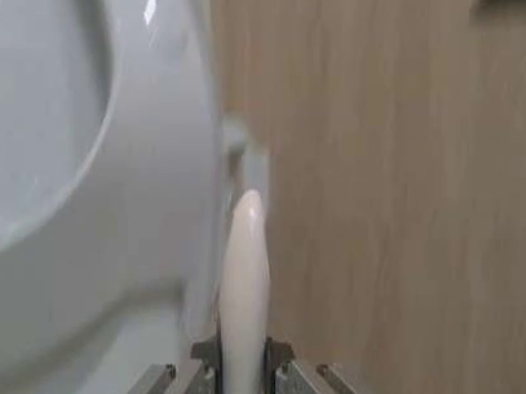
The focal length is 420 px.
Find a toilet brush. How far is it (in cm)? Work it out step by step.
Location: (242, 283)
Endpoints: (220, 296), (269, 296)
Span in the image = 269 − 220 = 49 px
Real span ≈ 2.1 cm
Distance from the camera = focal length × real span ÷ span in the image = 420 × 2.1 ÷ 49 = 18.0 cm
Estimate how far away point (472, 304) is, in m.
0.471
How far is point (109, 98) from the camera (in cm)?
28.9
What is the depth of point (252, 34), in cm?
74.6
